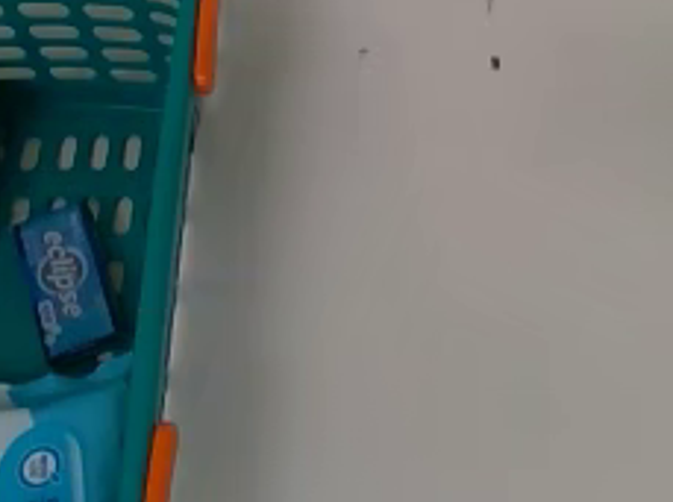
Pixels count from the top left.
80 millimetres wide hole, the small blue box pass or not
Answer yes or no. Yes
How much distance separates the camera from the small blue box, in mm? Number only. 583
